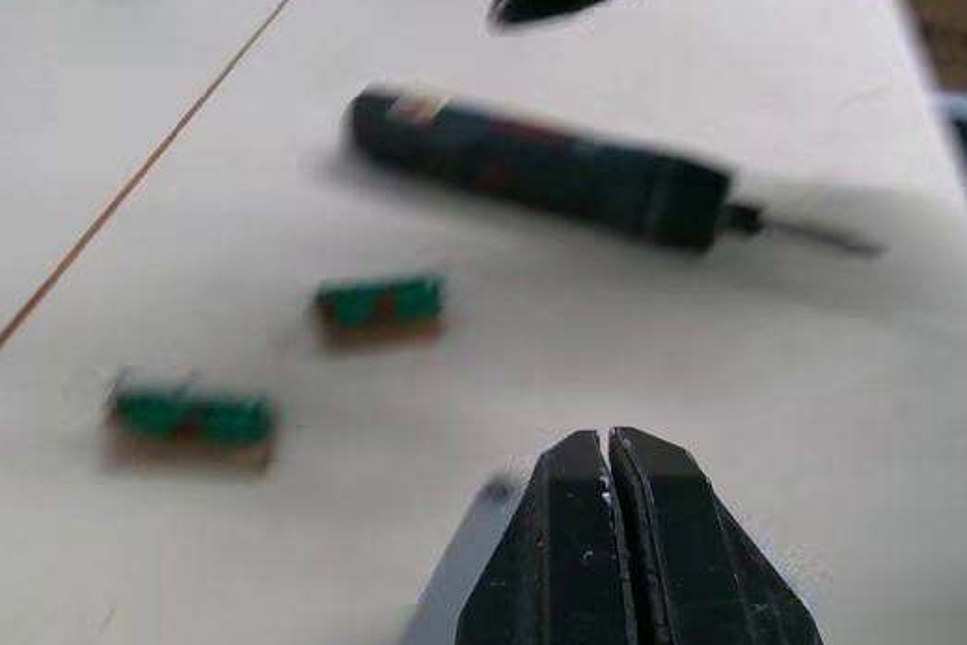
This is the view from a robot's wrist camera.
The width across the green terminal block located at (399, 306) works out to 2.1 cm.
